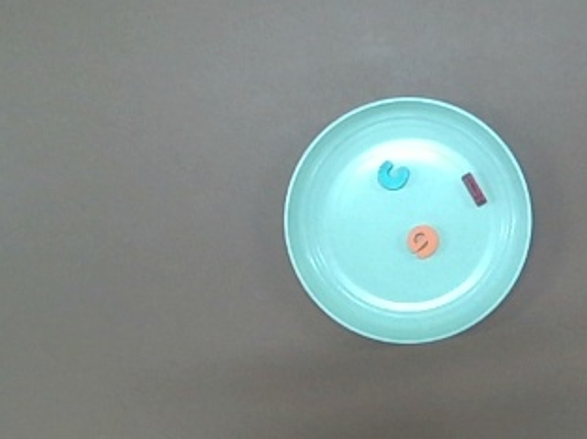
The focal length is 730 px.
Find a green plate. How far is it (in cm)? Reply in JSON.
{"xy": [378, 182], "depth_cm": 59.5}
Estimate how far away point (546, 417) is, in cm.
61.6
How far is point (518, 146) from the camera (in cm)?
59.7
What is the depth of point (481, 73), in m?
0.592
